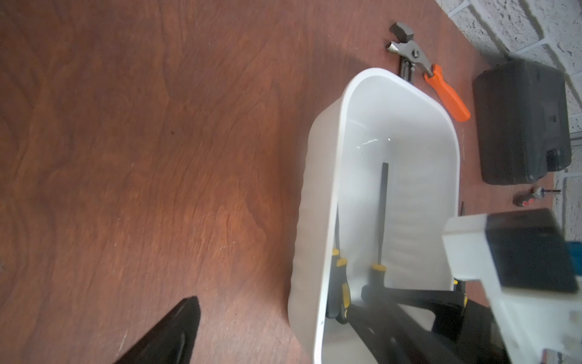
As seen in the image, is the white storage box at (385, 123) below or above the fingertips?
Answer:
Above
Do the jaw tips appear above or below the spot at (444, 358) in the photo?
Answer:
Above
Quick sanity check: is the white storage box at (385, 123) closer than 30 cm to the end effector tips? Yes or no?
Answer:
Yes
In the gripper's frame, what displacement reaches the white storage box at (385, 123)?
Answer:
11.4 cm right, then 3.9 cm up, then 18.2 cm forward
